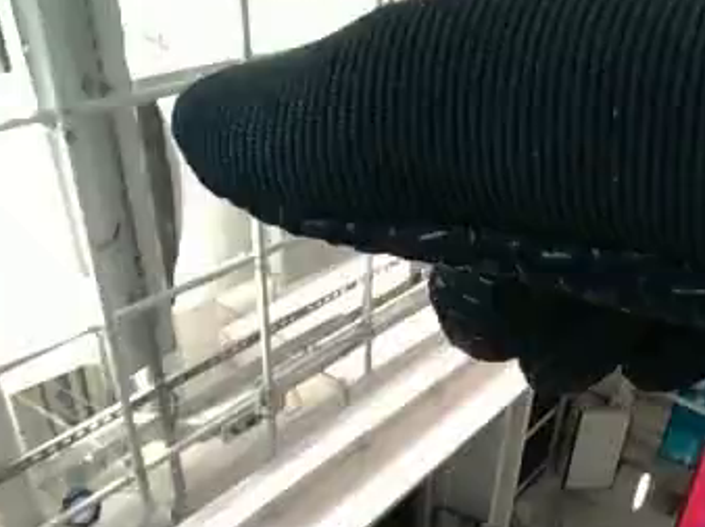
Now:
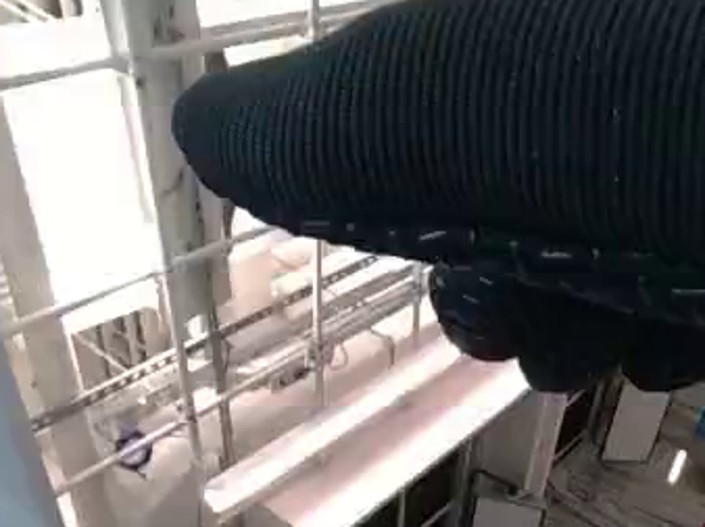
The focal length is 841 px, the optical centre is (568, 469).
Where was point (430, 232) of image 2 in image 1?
on the gripper
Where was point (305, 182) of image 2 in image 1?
on the gripper
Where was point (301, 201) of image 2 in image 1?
on the gripper
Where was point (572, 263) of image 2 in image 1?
on the gripper
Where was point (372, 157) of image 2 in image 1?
on the gripper
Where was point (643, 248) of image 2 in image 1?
on the gripper
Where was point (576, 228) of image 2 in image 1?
on the gripper
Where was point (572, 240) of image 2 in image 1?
on the gripper
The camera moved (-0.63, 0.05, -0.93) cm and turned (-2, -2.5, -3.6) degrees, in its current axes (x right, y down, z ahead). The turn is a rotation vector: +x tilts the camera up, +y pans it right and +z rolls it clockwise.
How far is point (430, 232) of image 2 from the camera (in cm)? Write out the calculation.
Same point in image 1: it moves with the camera, so can't triangulate
Depth ≈ 7.4 cm
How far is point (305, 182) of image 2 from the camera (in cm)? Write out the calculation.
Same point in image 1: it moves with the camera, so can't triangulate
Depth ≈ 7.6 cm
